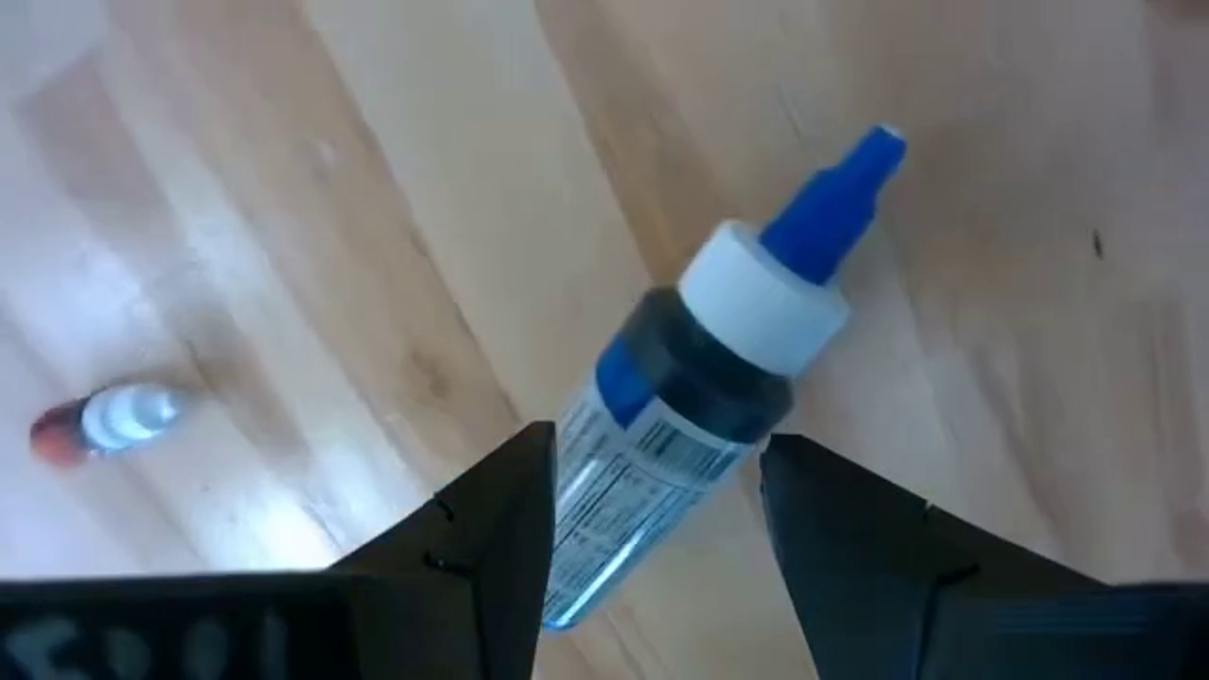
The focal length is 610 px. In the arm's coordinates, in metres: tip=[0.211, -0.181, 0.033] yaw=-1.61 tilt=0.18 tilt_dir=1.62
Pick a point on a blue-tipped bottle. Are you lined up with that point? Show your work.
Blue-tipped bottle: at (758, 301)
Where the gripper would land: (667, 448)
Gap right in the image ≈ 0.014 m
Gap up in the image ≈ 0.028 m
Image right, in the arm's axes = (cos(yaw), sin(yaw)) = (cos(-1.61), sin(-1.61)) = (-0.039, -0.999)
Image up, in the arm's axes = (-sin(yaw), cos(yaw)) = (0.999, -0.039)
Move = gap right × image right + gap up × image up = 0.014 × (-0.039, -0.999) + 0.028 × (0.999, -0.039) = (0.027, -0.015) m
Target = tip + move = (0.211, -0.181) + (0.027, -0.015) = (0.238, -0.196) m
Length of the move = √(0.027² + (-0.015)²) = 0.031 m
Lined up (within 0.02 m)? 0.031 ≥ 0.02, so no
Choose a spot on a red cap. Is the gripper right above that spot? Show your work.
Red cap: at (59, 437)
Where the gripper would land: (667, 448)
Gap right in the image ≈ -0.173 m
Gap up in the image ≈ -0.029 m
Image right, in the arm's axes = (cos(yaw), sin(yaw)) = (cos(-1.61), sin(-1.61)) = (-0.039, -0.999)
Image up, in the arm's axes = (-sin(yaw), cos(yaw)) = (0.999, -0.039)
Move = gap right × image right + gap up × image up = -0.173 × (-0.039, -0.999) + (-0.029) × (0.999, -0.039) = (-0.022, 0.174) m
Target = tip + move = (0.211, -0.181) + (-0.022, 0.174) = (0.189, -0.007) m
Length of the move = √((-0.022)² + 0.174²) = 0.175 m
Lined up (within 0.02 m)? 0.175 ≥ 0.02, so no
